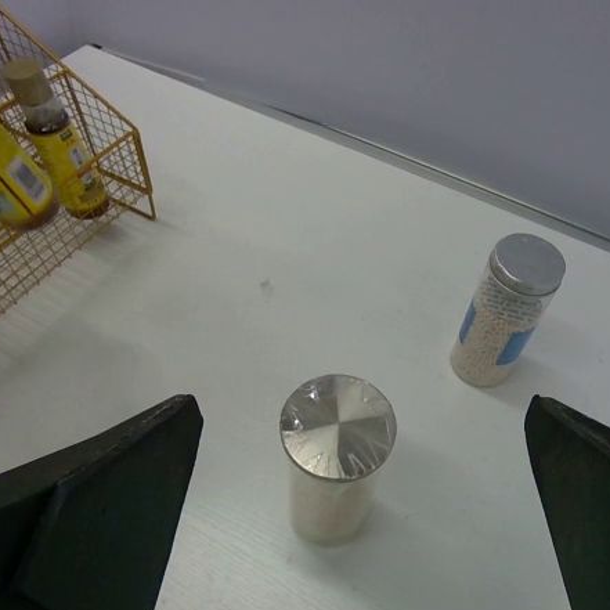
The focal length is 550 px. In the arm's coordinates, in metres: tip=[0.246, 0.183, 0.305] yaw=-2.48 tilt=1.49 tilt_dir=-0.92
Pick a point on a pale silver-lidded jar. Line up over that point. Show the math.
Pale silver-lidded jar: at (338, 421)
Spot straight below the gripper: (323, 608)
Offset right in the image ≈ 0.001 m
Offset up in the image ≈ 0.074 m
Image right, in the arm's axes = (cos(yaw), sin(yaw)) = (cos(-2.48), sin(-2.48)) = (-0.789, -0.614)
Image up, in the arm's axes = (-sin(yaw), cos(yaw)) = (0.614, -0.789)
Move = offset right × image right + offset up × image up = 0.001 × (-0.789, -0.614) + 0.074 × (0.614, -0.789) = (0.045, -0.059) m
New position = tip + move = (0.246, 0.183) + (0.045, -0.059) = (0.291, 0.124) m
Length of the move = √(0.045² + (-0.059)²) = 0.074 m
Lined up before the move (within 0.02 m)? 0.074 ≥ 0.02, so no
